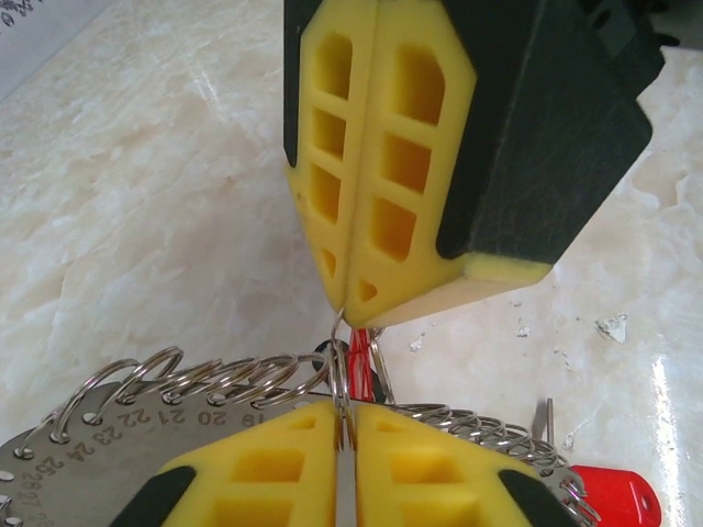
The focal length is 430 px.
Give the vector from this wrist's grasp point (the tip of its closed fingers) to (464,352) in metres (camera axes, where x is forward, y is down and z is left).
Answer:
(0.126, 0.009, -0.060)

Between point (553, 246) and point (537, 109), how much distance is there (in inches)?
1.26

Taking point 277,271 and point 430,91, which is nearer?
point 430,91

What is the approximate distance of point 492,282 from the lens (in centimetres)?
7.1

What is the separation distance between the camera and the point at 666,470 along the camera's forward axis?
17.5cm

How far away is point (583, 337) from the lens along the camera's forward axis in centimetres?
21.2

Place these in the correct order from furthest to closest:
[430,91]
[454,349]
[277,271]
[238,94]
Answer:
[238,94], [277,271], [454,349], [430,91]

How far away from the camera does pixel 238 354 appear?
24.3 cm

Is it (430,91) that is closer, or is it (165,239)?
(430,91)

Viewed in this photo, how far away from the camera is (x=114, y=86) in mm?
456

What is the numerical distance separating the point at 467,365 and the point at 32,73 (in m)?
0.600

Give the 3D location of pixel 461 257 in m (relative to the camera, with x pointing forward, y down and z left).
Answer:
(0.063, -0.001, -0.017)

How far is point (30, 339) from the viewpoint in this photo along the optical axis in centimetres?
27.8

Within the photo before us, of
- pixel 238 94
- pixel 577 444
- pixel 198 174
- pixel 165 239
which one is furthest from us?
pixel 238 94

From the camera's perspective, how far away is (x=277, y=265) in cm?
27.5

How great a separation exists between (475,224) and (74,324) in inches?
11.60

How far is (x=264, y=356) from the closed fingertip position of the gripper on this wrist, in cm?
15.4

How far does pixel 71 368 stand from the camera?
25.8 centimetres

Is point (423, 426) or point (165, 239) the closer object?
point (423, 426)

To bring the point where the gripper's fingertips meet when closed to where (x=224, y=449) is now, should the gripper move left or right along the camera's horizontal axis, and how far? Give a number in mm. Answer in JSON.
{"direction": "left", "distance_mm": 20}

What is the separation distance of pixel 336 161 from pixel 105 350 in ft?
0.787

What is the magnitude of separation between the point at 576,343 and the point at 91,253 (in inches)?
12.56

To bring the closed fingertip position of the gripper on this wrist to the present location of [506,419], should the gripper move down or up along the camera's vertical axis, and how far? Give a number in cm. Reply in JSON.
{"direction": "down", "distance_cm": 3.6}

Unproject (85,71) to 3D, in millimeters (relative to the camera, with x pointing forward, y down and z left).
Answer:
(489, -223, 296)

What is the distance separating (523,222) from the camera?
66 mm

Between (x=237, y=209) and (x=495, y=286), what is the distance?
26.3cm

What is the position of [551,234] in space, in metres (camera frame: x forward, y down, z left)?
(0.075, -0.006, -0.036)
